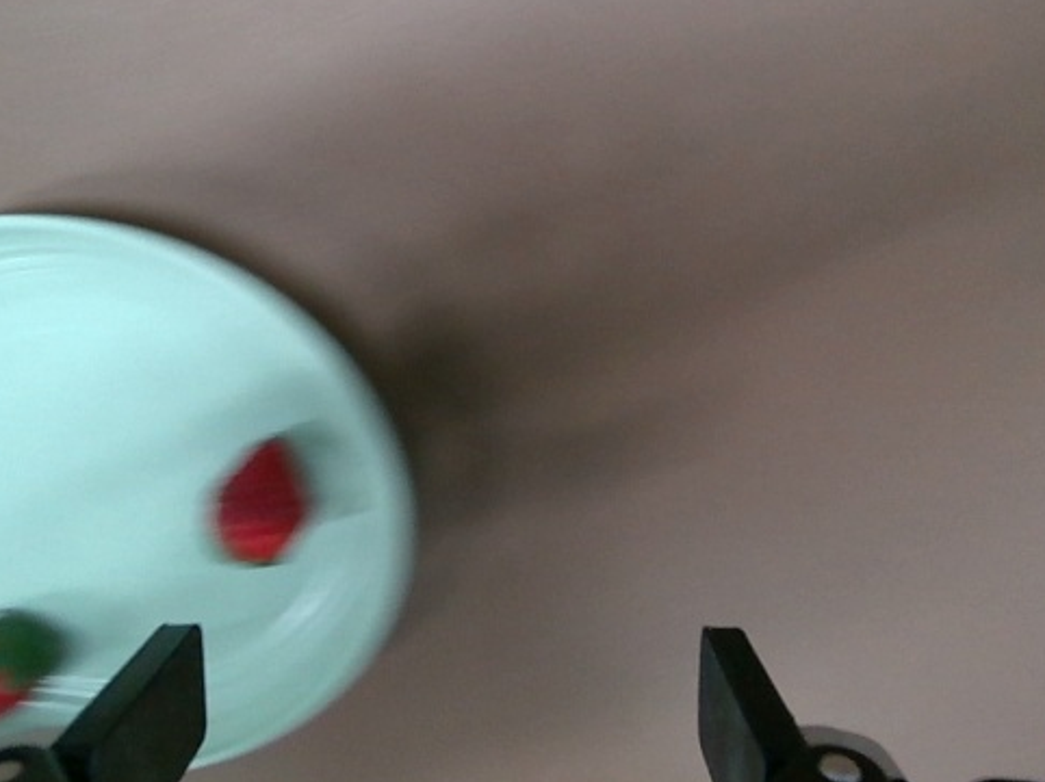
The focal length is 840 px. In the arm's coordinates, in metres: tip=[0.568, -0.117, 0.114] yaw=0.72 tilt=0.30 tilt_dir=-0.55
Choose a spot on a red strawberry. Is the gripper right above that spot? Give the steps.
Red strawberry: at (263, 503)
Where the gripper would land: (440, 382)
Error right in the picture ~ -0.056 m
Error up in the picture ~ -0.025 m
Picture right, in the arm's axes = (cos(yaw), sin(yaw)) = (cos(0.72), sin(0.72)) = (0.752, 0.659)
Picture up, in the arm's axes = (-sin(yaw), cos(yaw)) = (-0.659, 0.752)
Move = error right * picture right + error up * picture up = -0.056 * (0.752, 0.659) + (-0.025) * (-0.659, 0.752) = (-0.026, -0.056) m
Target = tip + move = (0.568, -0.117) + (-0.026, -0.056) = (0.542, -0.173) m
Distance to move = sqrt((-0.026)**2 + (-0.056)**2) = 0.062 m
Lined up (within 0.02 m)? 0.062 >= 0.02, so no
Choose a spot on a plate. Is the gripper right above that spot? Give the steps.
Plate: at (40, 393)
Where the gripper would land: (440, 382)
Error right in the picture ~ -0.124 m
Error up in the picture ~ 0.007 m
Picture right, in the arm's axes = (cos(yaw), sin(yaw)) = (cos(0.72), sin(0.72)) = (0.752, 0.659)
Picture up, in the arm's axes = (-sin(yaw), cos(yaw)) = (-0.659, 0.752)
Move = error right * picture right + error up * picture up = -0.124 * (0.752, 0.659) + 0.007 * (-0.659, 0.752) = (-0.098, -0.076) m
Target = tip + move = (0.568, -0.117) + (-0.098, -0.076) = (0.470, -0.193) m
Distance to move = sqrt((-0.098)**2 + (-0.076)**2) = 0.124 m
Lined up (within 0.02 m)? 0.124 >= 0.02, so no
